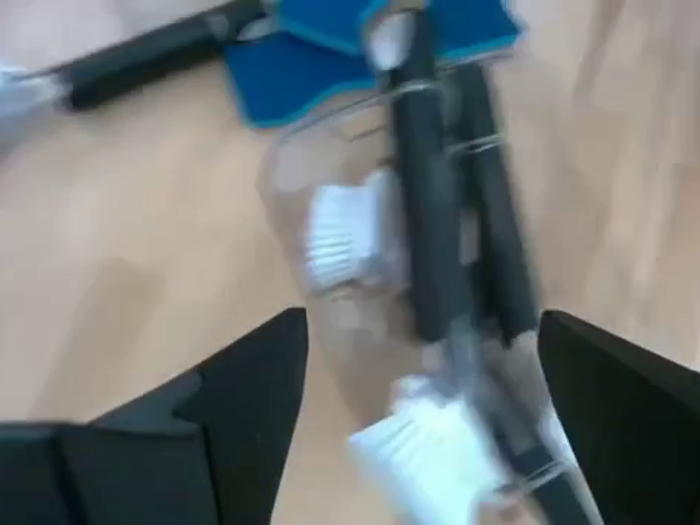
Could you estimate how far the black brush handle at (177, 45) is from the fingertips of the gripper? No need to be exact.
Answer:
32 centimeters
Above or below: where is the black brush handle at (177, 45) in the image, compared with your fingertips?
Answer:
above
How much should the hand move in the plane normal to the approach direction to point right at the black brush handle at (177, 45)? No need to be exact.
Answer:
left: 15 centimeters, then up: 8 centimeters
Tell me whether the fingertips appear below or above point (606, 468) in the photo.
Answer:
above
